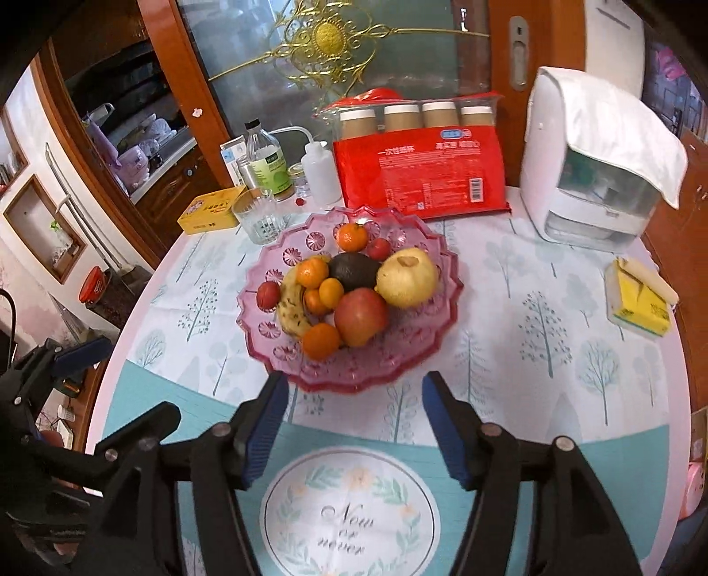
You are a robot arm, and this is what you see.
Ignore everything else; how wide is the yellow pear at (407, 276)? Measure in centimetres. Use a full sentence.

A grasp on the yellow pear at (407, 276) requires a jaw opening of about 6.7 centimetres.

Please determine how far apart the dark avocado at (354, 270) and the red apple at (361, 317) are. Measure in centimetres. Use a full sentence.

The red apple at (361, 317) lies at a distance from the dark avocado at (354, 270) of about 7.9 centimetres.

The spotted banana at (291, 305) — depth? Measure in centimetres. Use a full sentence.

The spotted banana at (291, 305) appears at a camera distance of 33.2 centimetres.

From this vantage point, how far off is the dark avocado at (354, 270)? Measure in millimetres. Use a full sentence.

The dark avocado at (354, 270) sits 347 millimetres from the camera.

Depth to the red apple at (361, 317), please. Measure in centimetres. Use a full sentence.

In camera coordinates, the red apple at (361, 317) has a depth of 29.4 centimetres.

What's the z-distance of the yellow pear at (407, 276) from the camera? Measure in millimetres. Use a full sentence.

The yellow pear at (407, 276) sits 276 millimetres from the camera.

